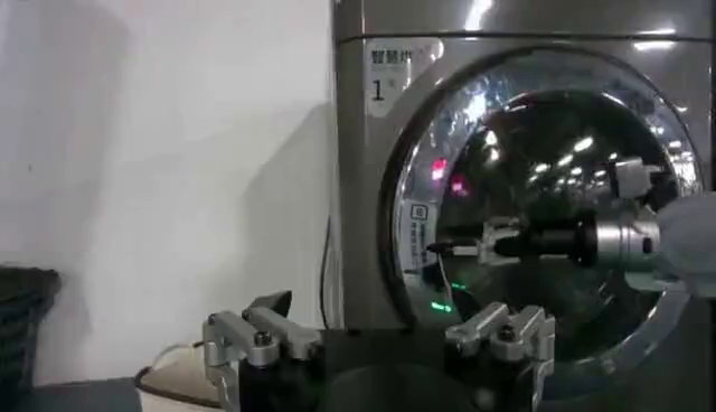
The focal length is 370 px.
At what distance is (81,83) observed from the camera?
4.481 feet

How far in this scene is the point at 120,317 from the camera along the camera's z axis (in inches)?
53.16

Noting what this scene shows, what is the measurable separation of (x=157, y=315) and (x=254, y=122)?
807 millimetres

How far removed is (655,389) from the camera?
26.29 inches

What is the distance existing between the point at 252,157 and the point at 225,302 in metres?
0.56

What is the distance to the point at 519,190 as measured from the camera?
2.111 ft

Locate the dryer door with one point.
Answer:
(537,212)

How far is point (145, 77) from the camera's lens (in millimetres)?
1388

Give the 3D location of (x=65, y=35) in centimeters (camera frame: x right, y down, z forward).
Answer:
(-109.3, -65.3, 136.6)

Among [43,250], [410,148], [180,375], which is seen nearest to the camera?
[410,148]

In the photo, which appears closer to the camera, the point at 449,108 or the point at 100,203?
the point at 449,108

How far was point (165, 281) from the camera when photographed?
137.0 cm

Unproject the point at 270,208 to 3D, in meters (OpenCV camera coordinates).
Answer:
(-0.339, -0.008, 1.413)

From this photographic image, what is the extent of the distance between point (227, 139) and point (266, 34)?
1.450 ft

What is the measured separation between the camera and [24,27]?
1.35 meters

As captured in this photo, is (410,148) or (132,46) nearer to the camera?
(410,148)

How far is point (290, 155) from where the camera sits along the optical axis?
1425mm

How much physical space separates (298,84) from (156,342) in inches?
43.61
